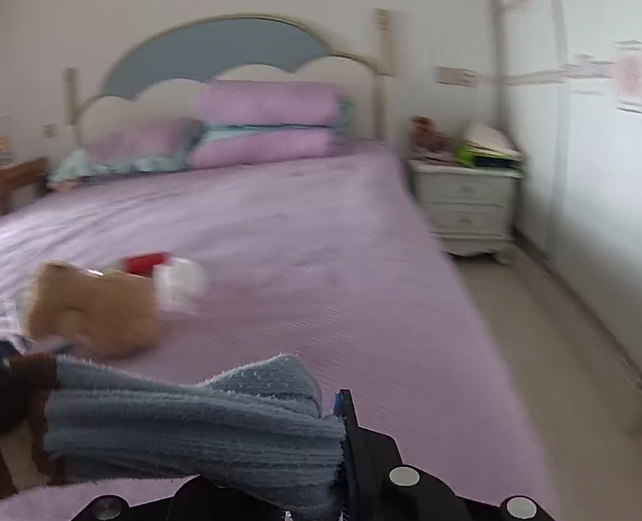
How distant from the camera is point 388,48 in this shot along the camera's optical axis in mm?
1692

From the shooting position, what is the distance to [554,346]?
1107mm

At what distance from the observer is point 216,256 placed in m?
0.504

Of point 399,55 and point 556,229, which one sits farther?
point 399,55

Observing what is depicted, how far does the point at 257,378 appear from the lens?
91 millimetres

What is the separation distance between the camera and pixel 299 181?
1021 mm

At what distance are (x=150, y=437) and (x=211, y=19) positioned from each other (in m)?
2.144

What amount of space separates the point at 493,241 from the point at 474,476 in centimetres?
169.1

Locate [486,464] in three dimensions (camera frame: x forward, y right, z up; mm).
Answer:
(179, 94, -111)

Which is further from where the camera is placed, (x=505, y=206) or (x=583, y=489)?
(x=505, y=206)

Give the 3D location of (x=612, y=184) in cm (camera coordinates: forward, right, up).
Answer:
(86.9, 83.3, 24.9)

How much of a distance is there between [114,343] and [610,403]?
1.167 m

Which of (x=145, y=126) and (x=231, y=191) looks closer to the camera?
(x=231, y=191)

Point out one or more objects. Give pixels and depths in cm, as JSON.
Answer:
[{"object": "white nightstand", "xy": [467, 199], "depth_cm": 162.9}, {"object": "sliding wardrobe", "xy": [611, 136], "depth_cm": 83.7}, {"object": "purple bed", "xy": [309, 237], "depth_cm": 56.2}, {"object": "sock", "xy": [183, 425], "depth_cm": 6.6}]

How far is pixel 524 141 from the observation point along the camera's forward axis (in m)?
1.504

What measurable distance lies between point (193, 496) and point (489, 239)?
181.9cm

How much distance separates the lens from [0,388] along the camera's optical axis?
2.32 inches

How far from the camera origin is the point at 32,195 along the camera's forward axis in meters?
2.032
